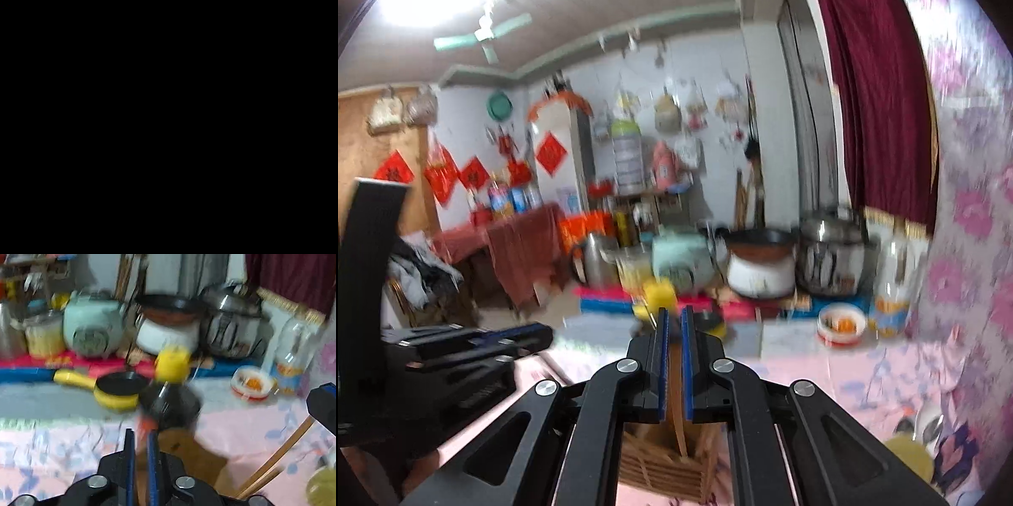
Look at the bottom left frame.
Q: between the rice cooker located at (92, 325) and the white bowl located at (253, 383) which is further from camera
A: rice cooker
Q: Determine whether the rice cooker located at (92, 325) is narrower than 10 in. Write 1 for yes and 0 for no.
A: 1
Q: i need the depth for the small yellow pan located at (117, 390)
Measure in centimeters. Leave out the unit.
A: 59.6
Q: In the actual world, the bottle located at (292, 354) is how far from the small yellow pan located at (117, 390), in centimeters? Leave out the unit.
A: 52.7
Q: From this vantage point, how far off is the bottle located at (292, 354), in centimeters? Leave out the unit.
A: 60.0
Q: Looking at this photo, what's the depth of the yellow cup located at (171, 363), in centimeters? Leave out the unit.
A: 23.3
